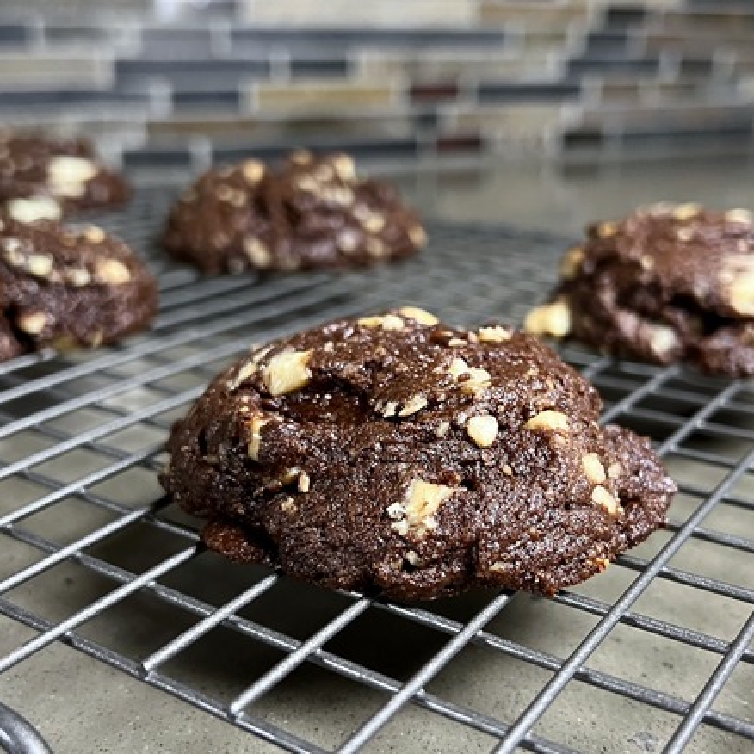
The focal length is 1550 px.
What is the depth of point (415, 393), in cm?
27.2
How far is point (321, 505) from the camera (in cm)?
26.5
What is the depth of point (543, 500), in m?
0.267
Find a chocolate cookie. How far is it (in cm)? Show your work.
Pixel: (415, 460)
Endpoints: (171, 443), (673, 488)
Apparent span = sqrt((673 - 171)**2 + (488 - 443)**2) = 504 px
True span ~ 8.8 cm
Depth = focal length * true span / apparent span = 1550 * 8.8 / 504 = 27.1 cm
